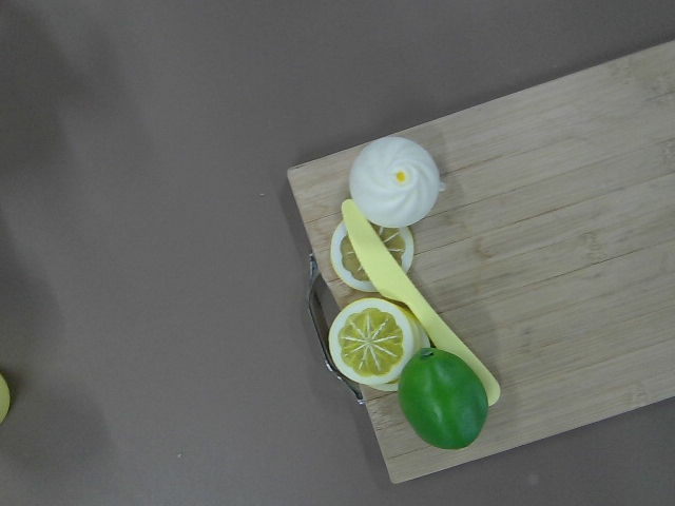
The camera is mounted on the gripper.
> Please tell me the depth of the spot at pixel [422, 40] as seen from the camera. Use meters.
about 0.357 m
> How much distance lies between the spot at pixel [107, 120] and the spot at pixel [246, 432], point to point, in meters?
about 0.253 m
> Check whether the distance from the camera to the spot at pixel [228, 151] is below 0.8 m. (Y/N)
Y
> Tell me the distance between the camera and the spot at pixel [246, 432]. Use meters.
about 0.366 m
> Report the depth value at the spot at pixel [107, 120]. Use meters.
about 0.360 m
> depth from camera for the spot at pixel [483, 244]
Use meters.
about 0.347 m
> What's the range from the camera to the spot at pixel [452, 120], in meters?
about 0.345 m
